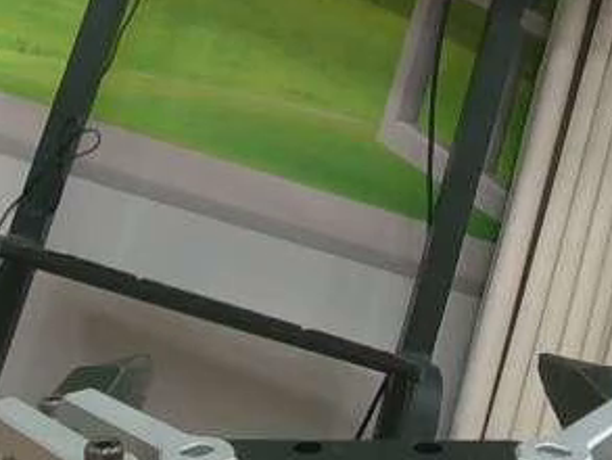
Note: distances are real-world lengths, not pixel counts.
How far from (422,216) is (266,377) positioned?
322 millimetres

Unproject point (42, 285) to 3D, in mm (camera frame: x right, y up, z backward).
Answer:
(-363, -76, -1136)

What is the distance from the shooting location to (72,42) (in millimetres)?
1158

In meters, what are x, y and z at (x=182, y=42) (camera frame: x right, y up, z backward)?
(-0.178, 0.271, -1.173)

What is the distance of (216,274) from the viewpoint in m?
1.16

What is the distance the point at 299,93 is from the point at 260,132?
0.272ft

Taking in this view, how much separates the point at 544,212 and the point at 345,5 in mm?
418

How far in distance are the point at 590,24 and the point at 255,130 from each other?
49.6 cm

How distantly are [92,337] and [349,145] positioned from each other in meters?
0.45

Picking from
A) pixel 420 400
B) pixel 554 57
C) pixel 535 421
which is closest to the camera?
pixel 420 400

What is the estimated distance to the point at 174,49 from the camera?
117.1 cm

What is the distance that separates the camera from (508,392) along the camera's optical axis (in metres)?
1.05

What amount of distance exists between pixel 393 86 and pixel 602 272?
0.39 meters

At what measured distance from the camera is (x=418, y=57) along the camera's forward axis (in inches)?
47.53

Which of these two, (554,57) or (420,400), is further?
(554,57)

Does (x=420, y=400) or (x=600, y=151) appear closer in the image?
(x=420, y=400)

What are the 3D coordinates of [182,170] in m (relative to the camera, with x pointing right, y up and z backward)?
(-0.175, 0.086, -1.165)

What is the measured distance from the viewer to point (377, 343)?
1.18 m

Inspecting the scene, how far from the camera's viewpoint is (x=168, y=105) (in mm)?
1167

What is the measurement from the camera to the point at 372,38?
47.30 inches

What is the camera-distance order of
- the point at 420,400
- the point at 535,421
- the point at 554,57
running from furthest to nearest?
the point at 554,57
the point at 535,421
the point at 420,400

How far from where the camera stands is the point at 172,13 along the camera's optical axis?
1.17 metres

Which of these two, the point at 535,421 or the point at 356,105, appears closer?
the point at 535,421
